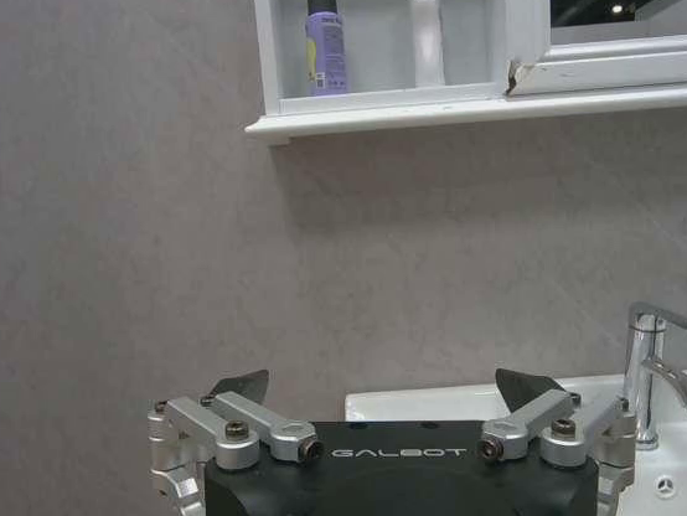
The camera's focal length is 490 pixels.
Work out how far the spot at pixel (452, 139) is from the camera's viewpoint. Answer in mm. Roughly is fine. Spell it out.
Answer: six hundred fifty-nine millimetres
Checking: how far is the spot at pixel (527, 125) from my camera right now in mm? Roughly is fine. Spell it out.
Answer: six hundred fifty-one millimetres
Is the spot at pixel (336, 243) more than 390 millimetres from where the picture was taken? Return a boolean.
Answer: true
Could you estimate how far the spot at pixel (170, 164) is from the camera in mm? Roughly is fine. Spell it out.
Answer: six hundred eighty-seven millimetres
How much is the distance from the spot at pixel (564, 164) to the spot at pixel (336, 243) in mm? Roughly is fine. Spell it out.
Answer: three hundred thirty-one millimetres
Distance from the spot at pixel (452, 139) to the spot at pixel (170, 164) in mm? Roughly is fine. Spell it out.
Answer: three hundred eighty-nine millimetres
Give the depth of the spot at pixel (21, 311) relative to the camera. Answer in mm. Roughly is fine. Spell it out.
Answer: seven hundred thirty-one millimetres
